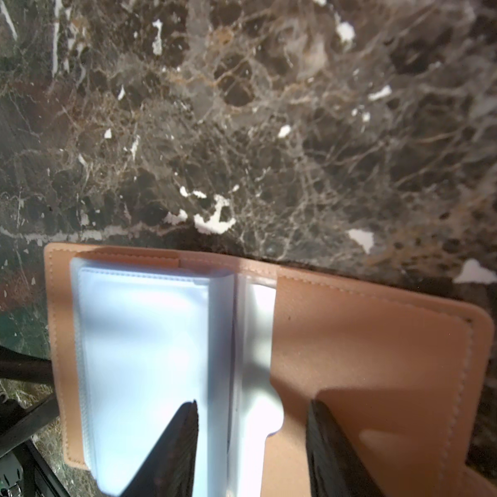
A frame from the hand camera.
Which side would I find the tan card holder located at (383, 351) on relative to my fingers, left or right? right
